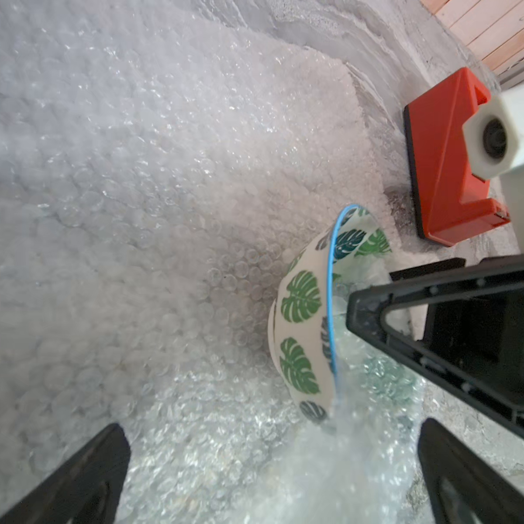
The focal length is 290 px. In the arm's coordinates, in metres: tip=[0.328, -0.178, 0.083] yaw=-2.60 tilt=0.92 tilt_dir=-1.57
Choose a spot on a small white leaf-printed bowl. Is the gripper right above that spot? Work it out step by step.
Small white leaf-printed bowl: pixel (325, 266)
Where the gripper would land: (197, 407)
Offset right in the image ≈ 0.023 m
Offset up in the image ≈ 0.056 m
Image right, in the arm's axes = (cos(yaw), sin(yaw)) = (cos(-2.60), sin(-2.60)) = (-0.857, -0.516)
Image up, in the arm's axes = (-sin(yaw), cos(yaw)) = (0.516, -0.857)
Move = offset right · image right + offset up · image up = 0.023 · (-0.857, -0.516) + 0.056 · (0.516, -0.857) = (0.009, -0.060) m
New position = tip + move = (0.328, -0.178) + (0.009, -0.060) = (0.337, -0.238) m
Distance to move = √(0.009² + (-0.060)²) = 0.061 m
Lined up (within 0.02 m)? 0.061 ≥ 0.02, so no
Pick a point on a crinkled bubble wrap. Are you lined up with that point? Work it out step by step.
Crinkled bubble wrap: pixel (118, 159)
Where the gripper would land: (197, 407)
Offset right in the image ≈ -0.052 m
Offset up in the image ≈ 0.115 m
Image right, in the arm's axes = (cos(yaw), sin(yaw)) = (cos(-2.60), sin(-2.60)) = (-0.857, -0.516)
Image up, in the arm's axes = (-sin(yaw), cos(yaw)) = (0.516, -0.857)
Move = offset right · image right + offset up · image up = -0.052 · (-0.857, -0.516) + 0.115 · (0.516, -0.857) = (0.104, -0.072) m
New position = tip + move = (0.328, -0.178) + (0.104, -0.072) = (0.432, -0.250) m
Distance to move = √(0.104² + (-0.072)²) = 0.126 m
Lined up (within 0.02 m)? 0.126 ≥ 0.02, so no
